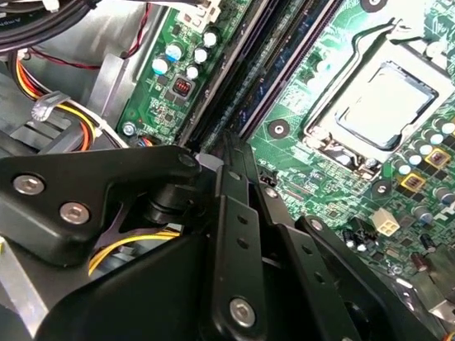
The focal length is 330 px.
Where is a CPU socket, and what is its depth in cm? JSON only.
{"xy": [391, 86], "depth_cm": 16.1}
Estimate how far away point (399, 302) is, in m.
0.095
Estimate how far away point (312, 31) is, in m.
0.151
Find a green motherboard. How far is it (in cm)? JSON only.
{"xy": [428, 9], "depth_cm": 14.7}
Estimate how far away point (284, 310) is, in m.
0.078
